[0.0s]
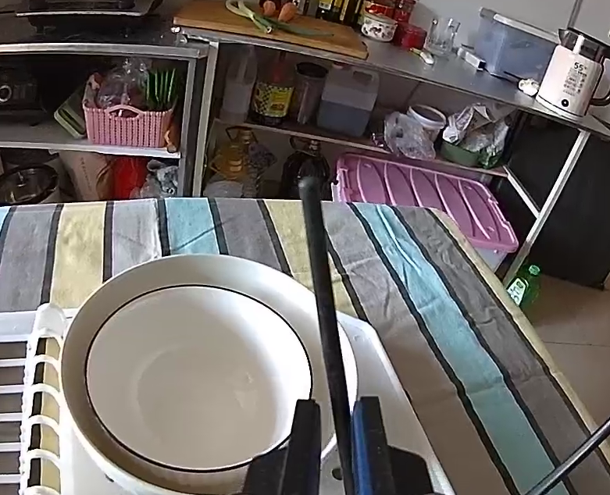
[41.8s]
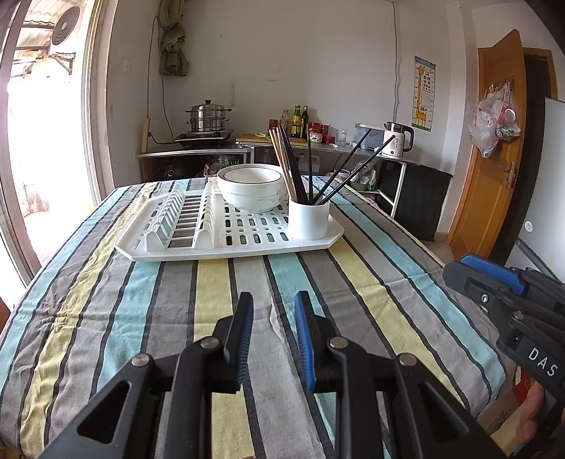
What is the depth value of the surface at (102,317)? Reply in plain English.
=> Around 19.8 centimeters.
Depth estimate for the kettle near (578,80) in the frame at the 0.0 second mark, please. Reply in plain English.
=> Looks like 104.2 centimeters.
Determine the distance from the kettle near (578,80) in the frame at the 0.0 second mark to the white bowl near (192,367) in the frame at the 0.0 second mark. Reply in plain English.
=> Approximately 120.6 centimeters.
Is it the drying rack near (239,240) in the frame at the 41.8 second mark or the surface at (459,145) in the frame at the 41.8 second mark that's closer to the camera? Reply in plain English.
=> The closer one is the drying rack near (239,240) in the frame at the 41.8 second mark.
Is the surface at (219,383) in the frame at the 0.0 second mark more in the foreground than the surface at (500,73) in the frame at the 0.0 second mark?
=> yep
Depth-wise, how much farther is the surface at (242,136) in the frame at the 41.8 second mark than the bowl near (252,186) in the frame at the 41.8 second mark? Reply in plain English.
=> About 101.2 centimeters further away.
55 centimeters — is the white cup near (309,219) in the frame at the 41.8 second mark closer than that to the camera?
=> yep
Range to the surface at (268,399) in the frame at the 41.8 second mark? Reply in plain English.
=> Somewhere near 15.6 centimeters.
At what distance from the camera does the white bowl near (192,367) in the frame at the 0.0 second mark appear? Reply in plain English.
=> Maybe 25.6 centimeters.
